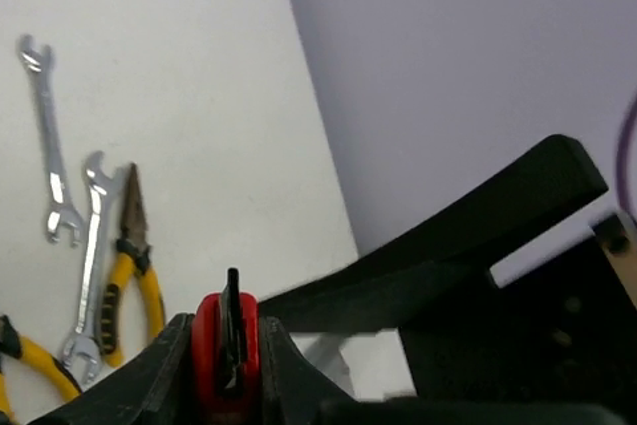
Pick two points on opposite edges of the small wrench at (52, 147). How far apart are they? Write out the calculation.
Real size ~ 12.5 cm
Opposite edges: (38, 52), (65, 225)
Size in pixels = sqrt((65 - 38)**2 + (225 - 52)**2) = 175 px
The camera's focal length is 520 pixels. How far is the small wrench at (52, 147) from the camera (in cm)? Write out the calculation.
Distance from the camera = focal length * real size / size in pixels = 520 * 12.5 / 175 = 37.1 cm
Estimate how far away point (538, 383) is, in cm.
16.6
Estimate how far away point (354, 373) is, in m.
0.701
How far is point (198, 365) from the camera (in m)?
0.120
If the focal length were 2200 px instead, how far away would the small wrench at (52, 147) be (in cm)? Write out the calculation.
Distance from the camera = focal length * real size / size in pixels = 2200 * 12.5 / 175 = 157.1 cm
